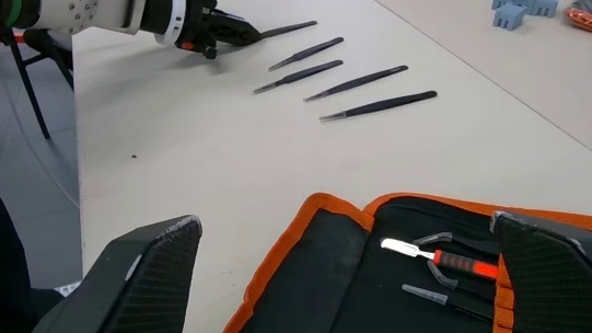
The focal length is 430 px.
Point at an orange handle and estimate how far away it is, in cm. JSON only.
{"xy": [443, 260], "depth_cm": 25.6}
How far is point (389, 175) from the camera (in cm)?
32.2
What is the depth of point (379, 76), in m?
0.43
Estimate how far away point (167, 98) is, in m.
0.42
